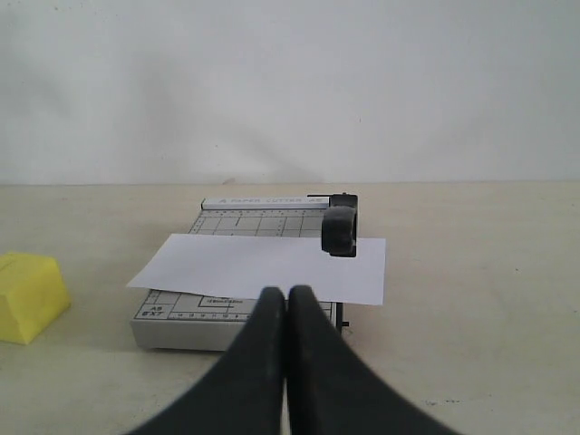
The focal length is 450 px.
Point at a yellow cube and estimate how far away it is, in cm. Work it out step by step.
Pixel: (34, 298)
Edges: (35, 255), (35, 337)
Size in pixels = 337 − 255 = 82 px
Physical size ≈ 8.0 cm
Distance = focal length × physical size ÷ size in pixels = 450 × 8.0 ÷ 82 = 43.9 cm
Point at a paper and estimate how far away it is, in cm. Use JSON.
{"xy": [218, 266], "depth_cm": 45.3}
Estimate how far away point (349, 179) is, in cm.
70.6
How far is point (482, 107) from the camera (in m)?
0.62
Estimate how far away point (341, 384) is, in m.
0.07
